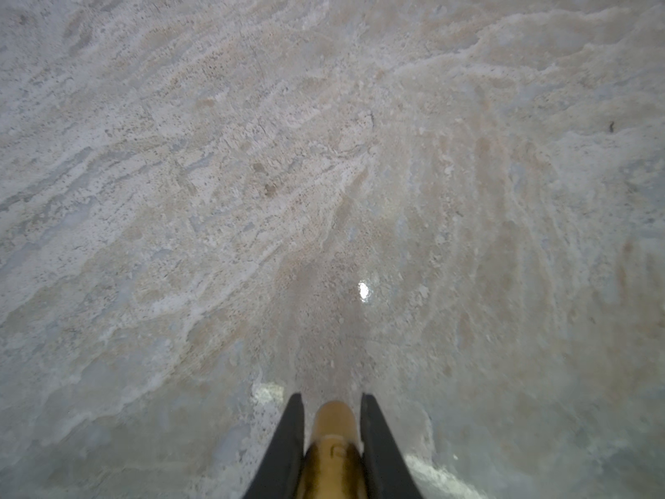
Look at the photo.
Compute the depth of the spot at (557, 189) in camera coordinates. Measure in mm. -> Estimated at 139 mm.
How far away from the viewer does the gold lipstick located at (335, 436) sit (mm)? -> Roughly 71 mm from the viewpoint.
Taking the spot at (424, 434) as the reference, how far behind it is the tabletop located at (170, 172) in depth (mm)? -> By about 23 mm.
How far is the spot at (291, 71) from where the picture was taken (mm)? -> The depth is 154 mm.
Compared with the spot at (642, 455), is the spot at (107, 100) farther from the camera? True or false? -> true
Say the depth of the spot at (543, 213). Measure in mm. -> Close to 137 mm.
